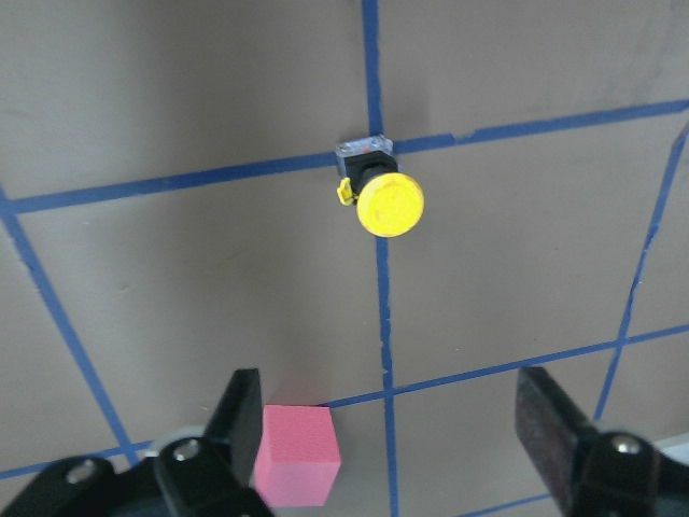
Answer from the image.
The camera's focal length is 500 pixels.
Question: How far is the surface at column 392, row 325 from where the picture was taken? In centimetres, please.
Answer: ~42.9 centimetres

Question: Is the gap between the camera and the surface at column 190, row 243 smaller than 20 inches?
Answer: yes

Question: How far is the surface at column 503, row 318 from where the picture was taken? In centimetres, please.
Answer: ~45.2 centimetres

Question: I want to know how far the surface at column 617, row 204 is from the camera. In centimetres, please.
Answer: ~41.0 centimetres

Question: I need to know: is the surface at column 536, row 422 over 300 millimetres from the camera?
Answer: no

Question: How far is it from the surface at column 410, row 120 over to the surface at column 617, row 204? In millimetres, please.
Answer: ~199 millimetres

